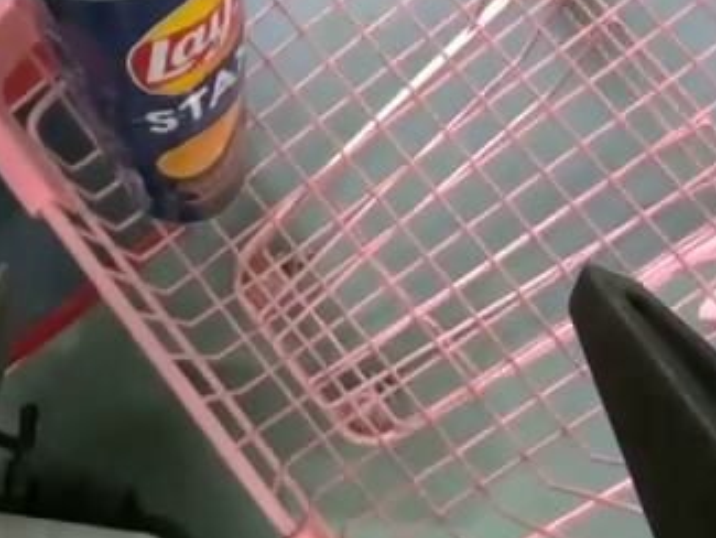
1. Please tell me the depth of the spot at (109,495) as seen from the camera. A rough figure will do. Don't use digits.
Ninety-four centimetres
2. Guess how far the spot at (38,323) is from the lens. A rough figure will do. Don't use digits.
Eighty-eight centimetres
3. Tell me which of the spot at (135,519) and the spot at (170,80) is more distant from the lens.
The spot at (135,519)
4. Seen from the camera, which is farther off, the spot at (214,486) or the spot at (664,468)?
The spot at (214,486)
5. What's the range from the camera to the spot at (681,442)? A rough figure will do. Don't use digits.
Ten centimetres
